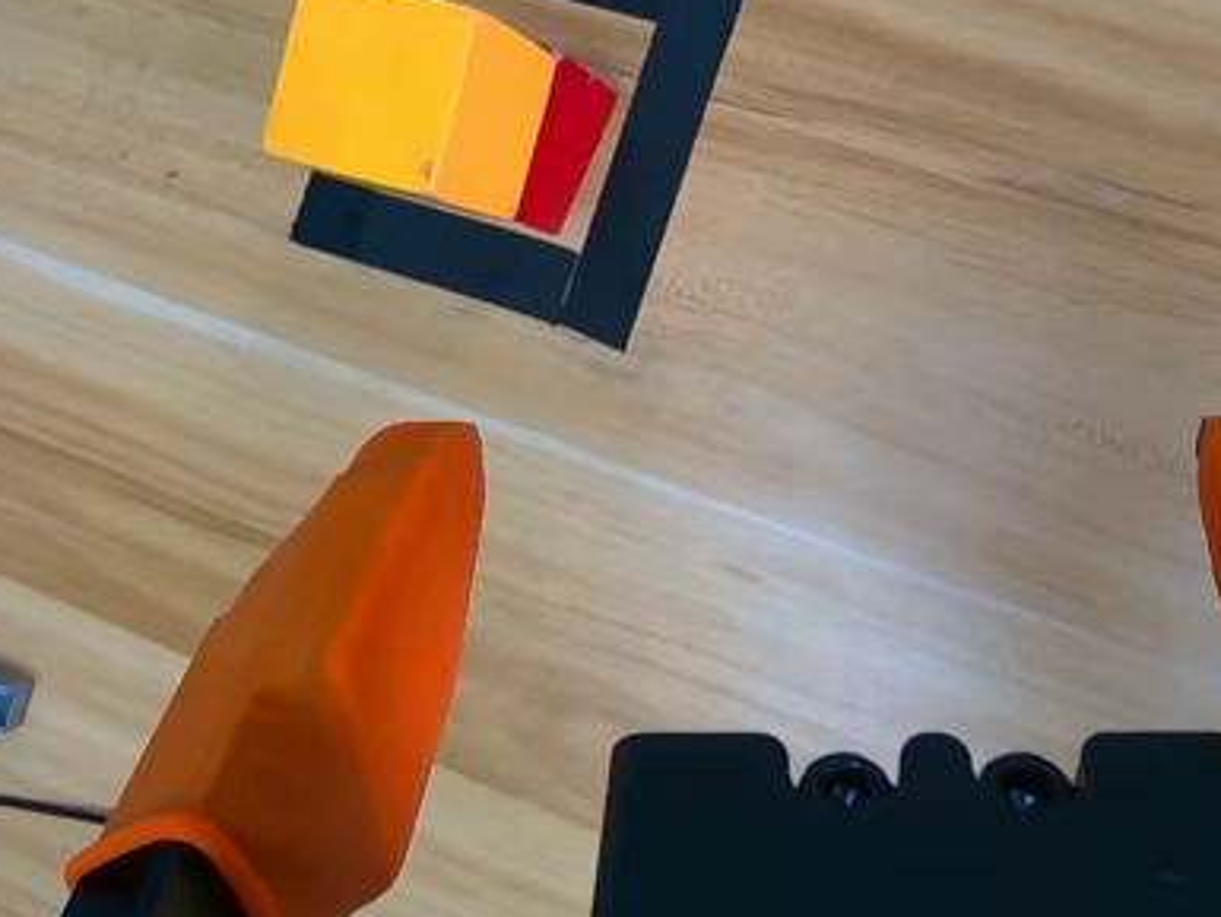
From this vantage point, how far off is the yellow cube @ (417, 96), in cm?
roughly 24.5 centimeters
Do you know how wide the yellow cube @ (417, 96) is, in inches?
roughly 1.5 inches
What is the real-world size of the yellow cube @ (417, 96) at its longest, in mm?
roughly 54 millimeters
